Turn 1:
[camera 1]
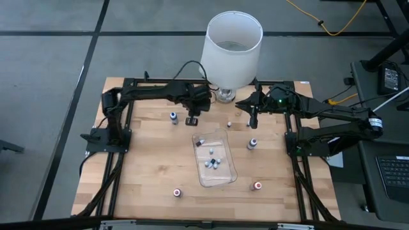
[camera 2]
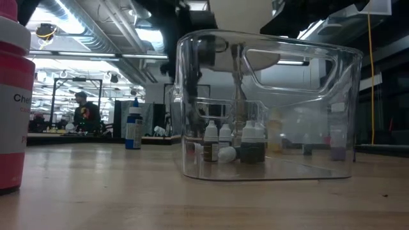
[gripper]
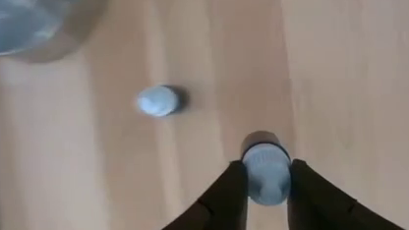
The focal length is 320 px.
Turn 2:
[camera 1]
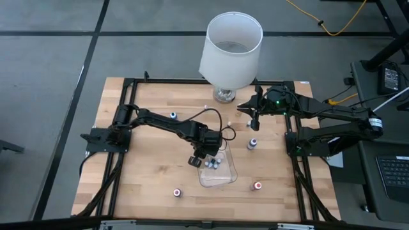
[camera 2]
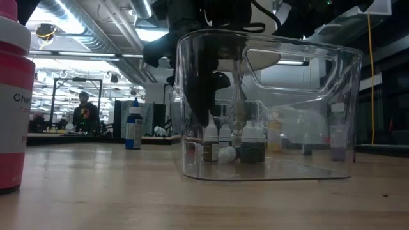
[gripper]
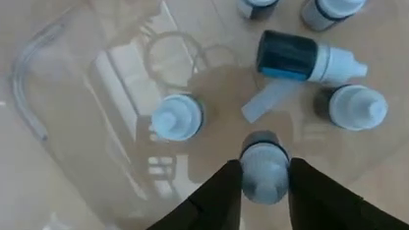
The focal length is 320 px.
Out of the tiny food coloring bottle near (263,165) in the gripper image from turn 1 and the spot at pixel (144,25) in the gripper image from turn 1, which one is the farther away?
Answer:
spot at pixel (144,25) in the gripper image from turn 1
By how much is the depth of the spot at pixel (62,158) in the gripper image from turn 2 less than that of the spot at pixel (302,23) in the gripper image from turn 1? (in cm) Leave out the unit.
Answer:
2.6
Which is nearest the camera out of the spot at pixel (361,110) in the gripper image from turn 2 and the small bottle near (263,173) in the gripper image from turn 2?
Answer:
small bottle near (263,173) in the gripper image from turn 2
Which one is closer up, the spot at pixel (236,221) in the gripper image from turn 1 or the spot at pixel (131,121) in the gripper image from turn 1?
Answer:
spot at pixel (236,221) in the gripper image from turn 1
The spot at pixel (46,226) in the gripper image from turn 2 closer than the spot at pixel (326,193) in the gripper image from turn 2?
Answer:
no
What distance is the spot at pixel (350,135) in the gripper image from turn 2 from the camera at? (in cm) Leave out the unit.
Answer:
16.4
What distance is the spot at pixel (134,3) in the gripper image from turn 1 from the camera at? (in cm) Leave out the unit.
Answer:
22.8
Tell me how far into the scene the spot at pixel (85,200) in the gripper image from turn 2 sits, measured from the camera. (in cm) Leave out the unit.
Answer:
17.2
